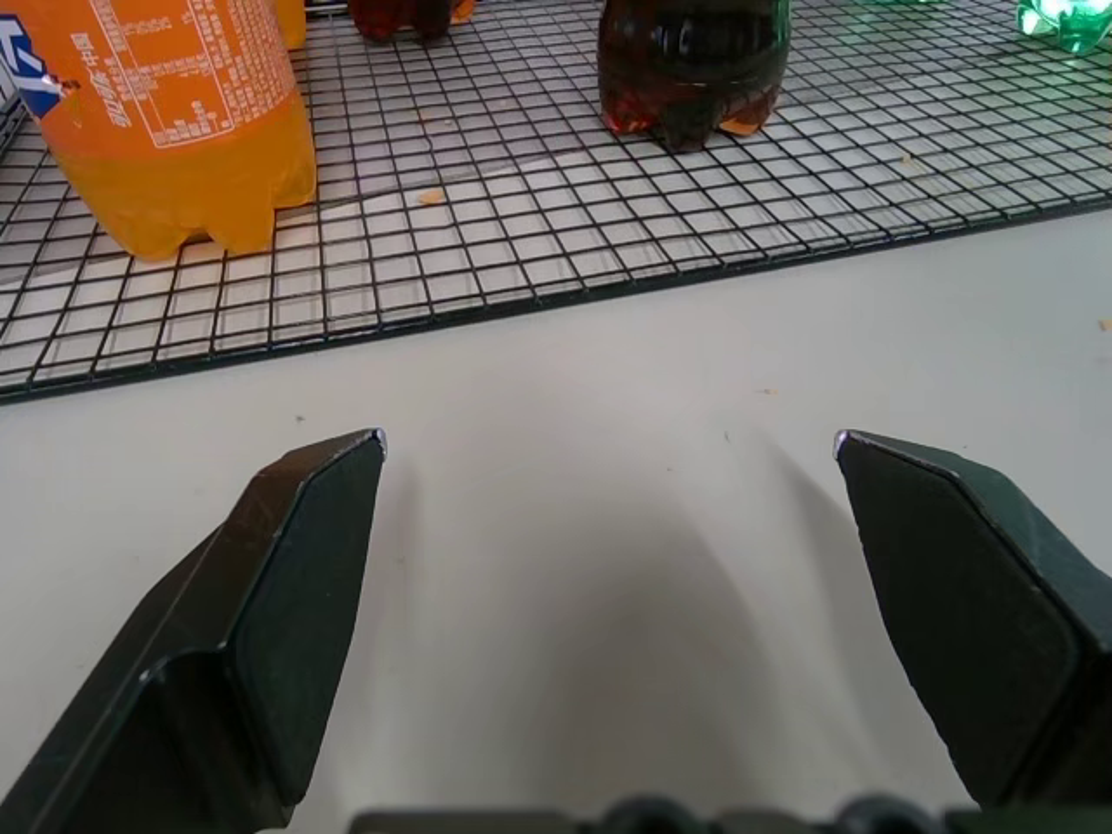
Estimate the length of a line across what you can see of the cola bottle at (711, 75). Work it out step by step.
Actual size ≈ 5.7 cm
Edges: (600, 75), (782, 75)
Size in the image = 782 - 600 = 182 px
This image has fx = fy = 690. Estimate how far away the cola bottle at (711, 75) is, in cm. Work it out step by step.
Depth = focal length × actual size / size in the image = 690 × 5.7 / 182 = 21.6 cm
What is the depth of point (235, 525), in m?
0.070
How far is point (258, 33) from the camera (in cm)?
16.8
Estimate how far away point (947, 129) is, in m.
0.246
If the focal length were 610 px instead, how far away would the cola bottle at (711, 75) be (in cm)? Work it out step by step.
Depth = focal length × actual size / size in the image = 610 × 5.7 / 182 = 19.1 cm
